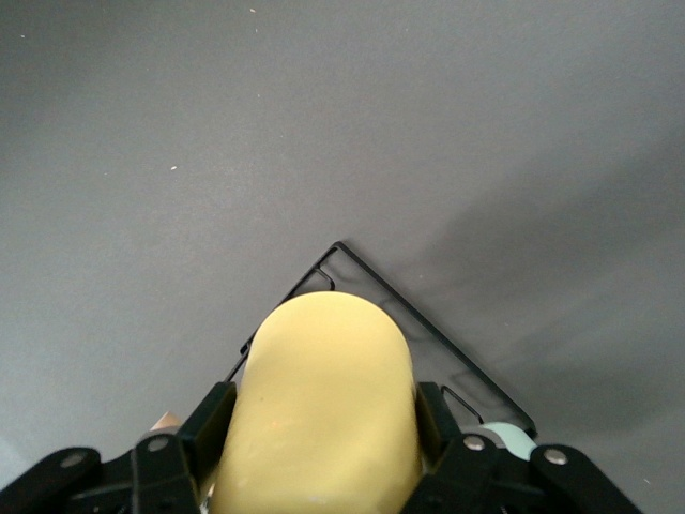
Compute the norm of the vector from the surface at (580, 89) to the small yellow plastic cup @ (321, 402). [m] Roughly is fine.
0.27 metres
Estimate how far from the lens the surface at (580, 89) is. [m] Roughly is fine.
0.27 metres
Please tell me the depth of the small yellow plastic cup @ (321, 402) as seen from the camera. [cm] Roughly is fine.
12 centimetres
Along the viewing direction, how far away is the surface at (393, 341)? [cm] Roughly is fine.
15 centimetres
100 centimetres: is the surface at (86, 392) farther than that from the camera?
no
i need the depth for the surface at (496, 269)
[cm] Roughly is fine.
31 centimetres
